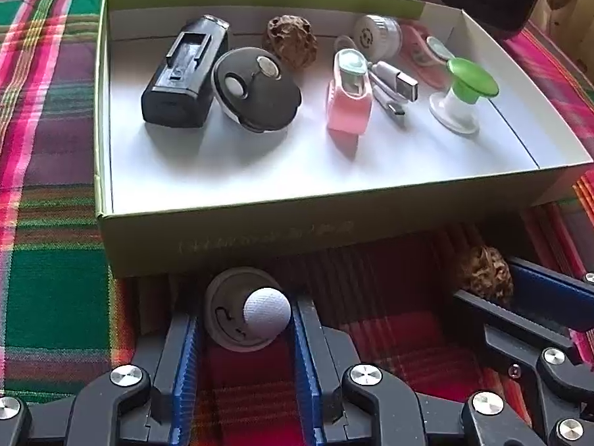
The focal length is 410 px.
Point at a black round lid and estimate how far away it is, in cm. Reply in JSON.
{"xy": [256, 89], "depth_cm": 16.9}
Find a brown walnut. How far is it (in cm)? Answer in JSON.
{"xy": [291, 41], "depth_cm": 19.1}
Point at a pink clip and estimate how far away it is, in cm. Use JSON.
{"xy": [350, 96], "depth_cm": 17.6}
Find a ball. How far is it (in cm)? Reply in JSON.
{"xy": [247, 310], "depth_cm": 10.0}
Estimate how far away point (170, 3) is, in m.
0.200
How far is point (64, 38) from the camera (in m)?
0.208
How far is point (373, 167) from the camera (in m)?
0.177
